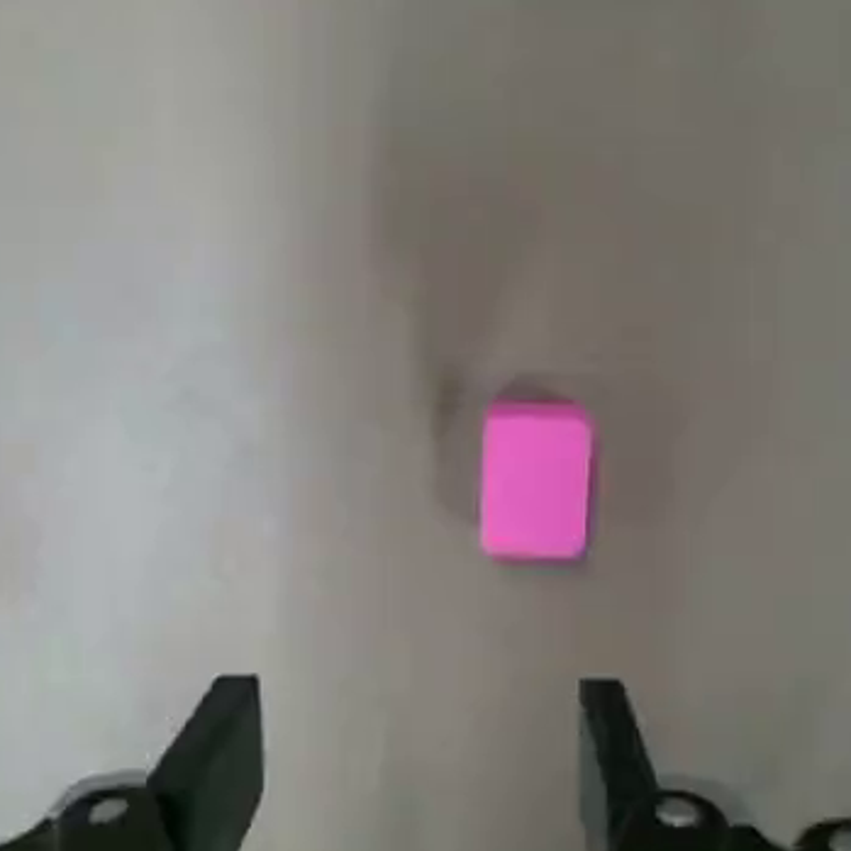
How long is the pink block at 535,476? Use a full sentence. The estimated length of the pink block at 535,476 is 0.035 metres.
The pink block at 535,476 — how wide is it in reality? Use a full sentence. The estimated width of the pink block at 535,476 is 0.024 metres.
